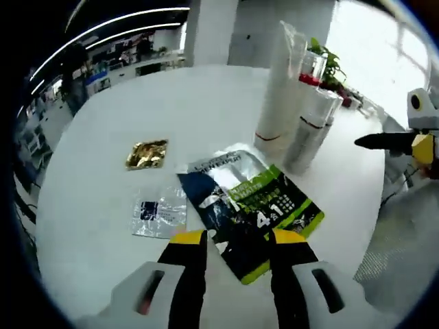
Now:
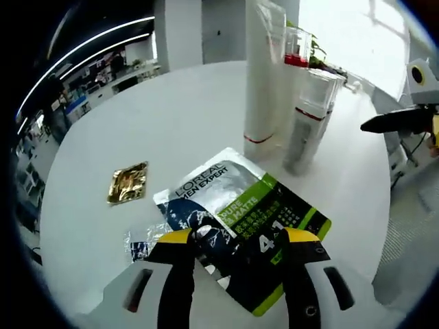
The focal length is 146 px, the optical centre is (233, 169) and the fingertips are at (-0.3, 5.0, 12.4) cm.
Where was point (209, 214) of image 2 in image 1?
[220, 188]
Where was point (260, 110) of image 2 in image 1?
[273, 114]
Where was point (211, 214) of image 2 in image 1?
[221, 189]
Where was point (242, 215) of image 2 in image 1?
[247, 195]
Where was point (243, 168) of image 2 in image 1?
[255, 158]
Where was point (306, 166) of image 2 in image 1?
[303, 166]
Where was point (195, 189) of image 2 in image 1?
[211, 167]
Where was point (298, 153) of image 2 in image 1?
[295, 154]
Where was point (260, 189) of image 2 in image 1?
[266, 177]
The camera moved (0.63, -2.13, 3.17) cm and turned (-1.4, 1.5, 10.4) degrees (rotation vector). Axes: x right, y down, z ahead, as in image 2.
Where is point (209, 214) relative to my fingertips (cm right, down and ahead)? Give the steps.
In image 1: (220, 188)
Lens distortion: small
Corrected for the turn = (220, 188) rotated by (1.4, -1.5, -10.4) degrees = (220, 187)
Shift in y = 187 - 214 = -27 px
Pixels from centre = 187 - 169 = 18 px
Depth = (focal length * move down - pixels from centre * move ahead) / shift = (146 * (-2.13) - 18 * 3.17) / (-27) = (-310.98 - 57.06) / (-27) = -368.04 / (-27) = 13.6 cm
Right of the camera ~ -2.3 cm
Down from the camera ~ 4.4 cm
Offset = (right, down, depth) - fingertips = (-2.3, 4.4, 13.6) - (-0.3, 5.0, 12.4) = (-2.0, -0.6, 1.2) cm
Between the fingers? maybe
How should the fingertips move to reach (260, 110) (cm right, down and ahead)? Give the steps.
In image 1: (273, 114)
Lens distortion: small
Corrected for the turn = (273, 114) rotated by (1.4, -1.5, -10.4) degrees = (258, 104)
Shift in y = 104 - 110 = -6 px, too small to triangulate
Depth ~ 13.0 cm
Right of the camera ~ 2.6 cm
Down from the camera ~ -5.7 cm
Offset = (right, down, depth) - fingertips = (2.6, -5.7, 13.0) - (-0.3, 5.0, 12.4) = (2.9, -10.7, 0.6) cm
Between the fingers? no
